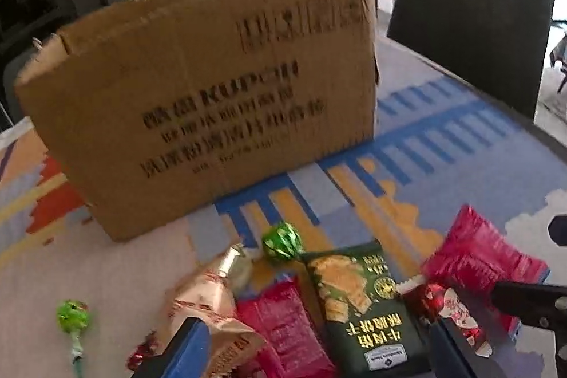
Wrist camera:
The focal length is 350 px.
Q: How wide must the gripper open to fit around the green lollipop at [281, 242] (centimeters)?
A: 2.3 centimeters
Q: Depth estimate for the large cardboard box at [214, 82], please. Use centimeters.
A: 19.3 centimeters
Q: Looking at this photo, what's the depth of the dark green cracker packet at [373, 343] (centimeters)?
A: 16.7 centimeters
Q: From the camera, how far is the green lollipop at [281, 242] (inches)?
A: 8.3 inches
